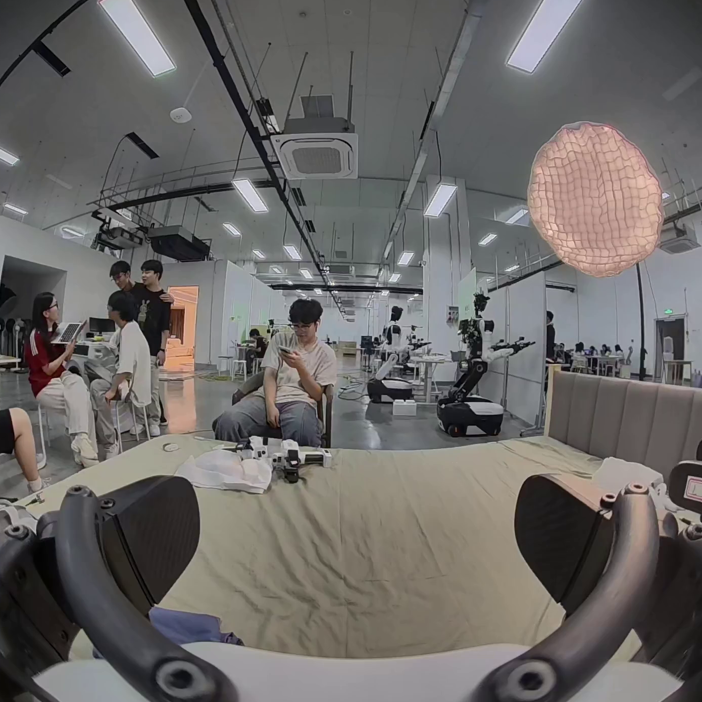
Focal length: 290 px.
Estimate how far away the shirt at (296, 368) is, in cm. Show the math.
Physical size ≈ 48.9 cm
Edge pixels: (262, 365), (336, 372)
Apparent size = √((336 − 262)² + (372 − 365)²) = 74 px
Depth = focal length × physical size / apparent size = 290 × 48.9 / 74 = 191.6 cm
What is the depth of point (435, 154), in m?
5.291
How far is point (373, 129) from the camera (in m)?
4.764
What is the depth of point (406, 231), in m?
7.481
